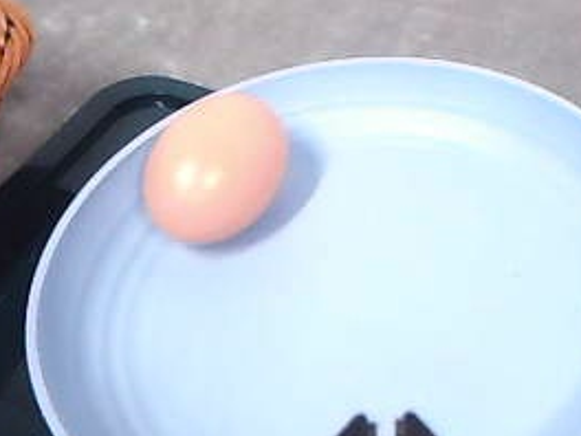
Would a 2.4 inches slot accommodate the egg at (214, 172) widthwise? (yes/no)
yes
